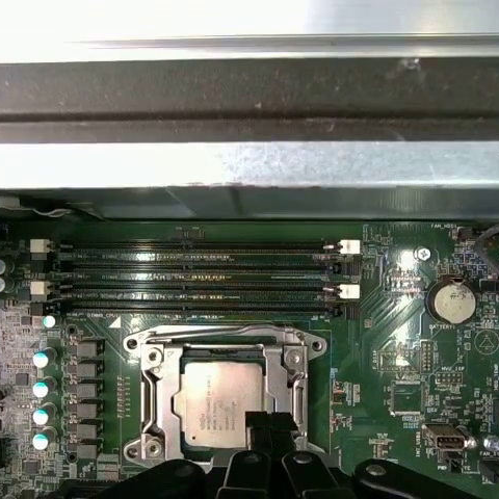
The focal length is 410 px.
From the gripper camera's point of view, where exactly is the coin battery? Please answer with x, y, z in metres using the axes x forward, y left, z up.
(0.199, -0.105, -0.023)

